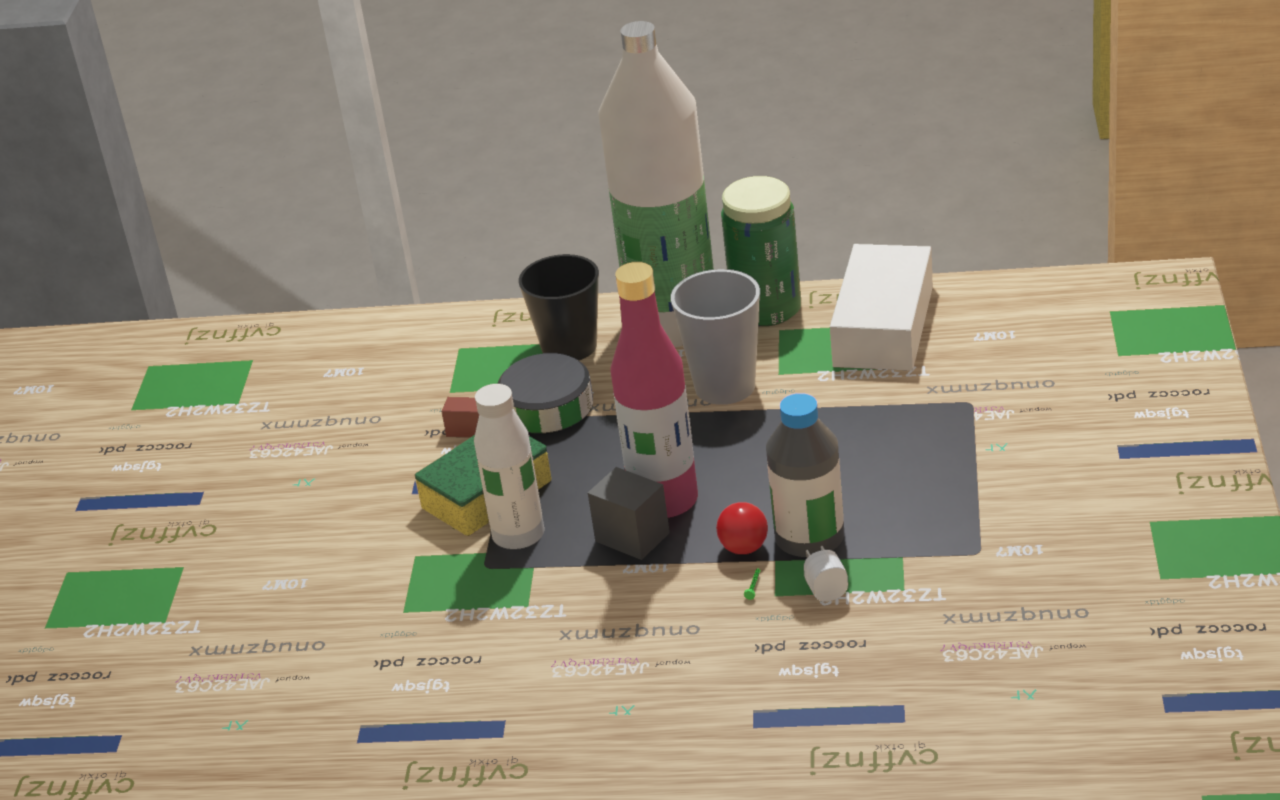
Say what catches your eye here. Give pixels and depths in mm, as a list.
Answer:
- bottle [804, 479]: 1843 mm
- can [549, 392]: 2059 mm

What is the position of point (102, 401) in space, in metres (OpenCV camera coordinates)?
(-0.514, 0.001, 2.189)

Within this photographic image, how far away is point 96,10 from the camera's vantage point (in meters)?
4.849

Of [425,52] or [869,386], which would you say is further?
[425,52]

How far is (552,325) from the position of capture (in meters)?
2.124

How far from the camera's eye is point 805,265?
375.7cm

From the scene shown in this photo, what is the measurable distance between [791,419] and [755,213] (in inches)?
12.72

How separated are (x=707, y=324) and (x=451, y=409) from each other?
0.809 feet

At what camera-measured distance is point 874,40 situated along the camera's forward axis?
436.0 centimetres

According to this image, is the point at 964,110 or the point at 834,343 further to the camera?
the point at 964,110

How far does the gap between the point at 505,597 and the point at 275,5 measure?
3.113 m

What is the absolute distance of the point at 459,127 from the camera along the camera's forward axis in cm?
426.3

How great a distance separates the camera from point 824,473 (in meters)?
1.845

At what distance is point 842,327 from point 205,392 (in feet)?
2.000

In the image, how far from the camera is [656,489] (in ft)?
6.234

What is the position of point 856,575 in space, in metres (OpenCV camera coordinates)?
(0.176, 0.143, 1.867)

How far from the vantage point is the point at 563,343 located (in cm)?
213.9

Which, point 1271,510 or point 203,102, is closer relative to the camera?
point 1271,510
